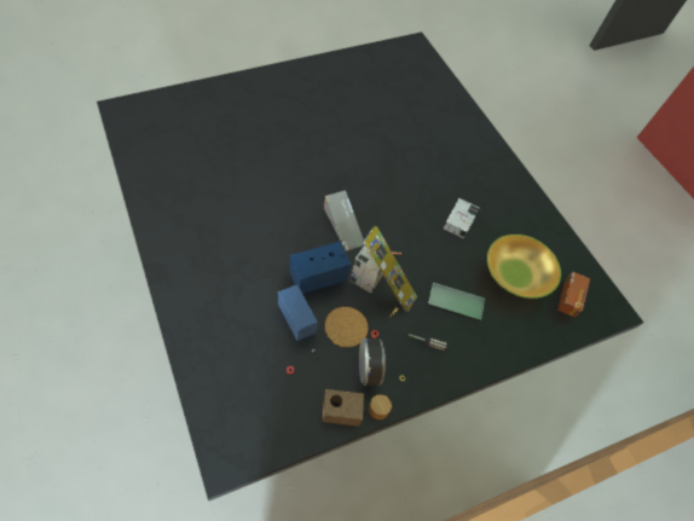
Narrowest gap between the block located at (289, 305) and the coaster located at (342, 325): 20 millimetres
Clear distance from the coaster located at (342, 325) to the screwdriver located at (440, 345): 80 millimetres
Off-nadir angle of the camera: 32 deg
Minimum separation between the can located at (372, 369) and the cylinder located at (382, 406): 16 millimetres
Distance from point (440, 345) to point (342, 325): 193 millimetres
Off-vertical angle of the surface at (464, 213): 90 deg
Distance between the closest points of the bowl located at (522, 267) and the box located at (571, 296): 23 millimetres
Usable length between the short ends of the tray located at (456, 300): 106 millimetres
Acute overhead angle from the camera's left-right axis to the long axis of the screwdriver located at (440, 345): 16 deg
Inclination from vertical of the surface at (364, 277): 0 deg
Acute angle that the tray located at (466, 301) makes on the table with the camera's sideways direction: 16 deg
